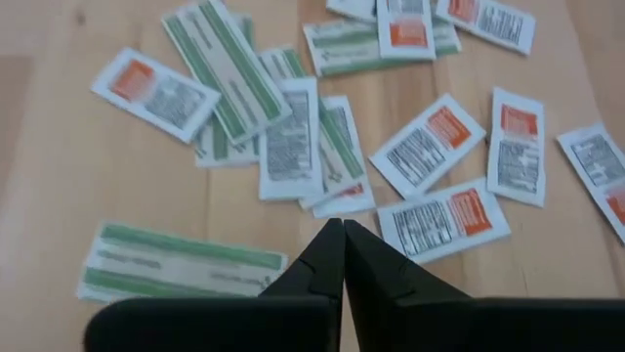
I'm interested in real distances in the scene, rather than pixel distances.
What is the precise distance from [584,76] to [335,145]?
0.159 meters

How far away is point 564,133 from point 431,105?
0.254 feet

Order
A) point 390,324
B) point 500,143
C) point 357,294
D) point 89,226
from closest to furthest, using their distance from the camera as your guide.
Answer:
1. point 390,324
2. point 357,294
3. point 89,226
4. point 500,143

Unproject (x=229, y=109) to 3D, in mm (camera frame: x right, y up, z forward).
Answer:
(-43, 35, 165)

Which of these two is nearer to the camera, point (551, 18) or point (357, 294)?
point (357, 294)

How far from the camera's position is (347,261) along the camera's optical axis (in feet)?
0.288

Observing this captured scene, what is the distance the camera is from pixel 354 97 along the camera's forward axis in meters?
0.173

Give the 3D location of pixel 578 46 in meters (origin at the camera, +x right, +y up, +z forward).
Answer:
(0.164, 0.080, 0.194)

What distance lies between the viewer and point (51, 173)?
0.150m

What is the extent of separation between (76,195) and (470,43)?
22.7 cm

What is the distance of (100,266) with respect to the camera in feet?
0.459

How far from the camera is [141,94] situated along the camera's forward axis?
16.4 cm

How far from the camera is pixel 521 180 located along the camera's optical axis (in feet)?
0.546

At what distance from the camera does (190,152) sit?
0.517ft

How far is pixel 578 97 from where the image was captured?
18.4 centimetres

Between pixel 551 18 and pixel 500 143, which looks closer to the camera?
pixel 500 143

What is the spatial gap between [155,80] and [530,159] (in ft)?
0.672

